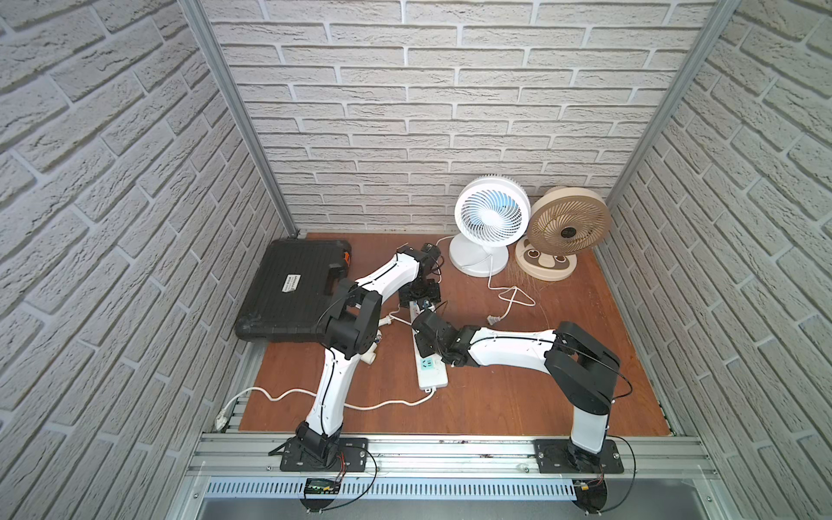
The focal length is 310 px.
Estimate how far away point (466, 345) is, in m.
0.64
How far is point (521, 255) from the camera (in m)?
1.14
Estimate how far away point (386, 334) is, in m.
0.96
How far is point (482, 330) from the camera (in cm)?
64.8
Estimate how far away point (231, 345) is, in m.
0.89
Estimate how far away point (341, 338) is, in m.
0.60
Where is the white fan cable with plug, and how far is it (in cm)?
(511, 295), 92.8 cm
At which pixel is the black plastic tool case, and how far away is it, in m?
(295, 284), 0.981 m
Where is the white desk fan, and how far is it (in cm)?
(491, 212), 90.5 cm
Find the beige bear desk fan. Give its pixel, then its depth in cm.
(564, 222), 91.9 cm
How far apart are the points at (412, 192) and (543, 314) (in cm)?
61.1
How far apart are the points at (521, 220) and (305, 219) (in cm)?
81.8
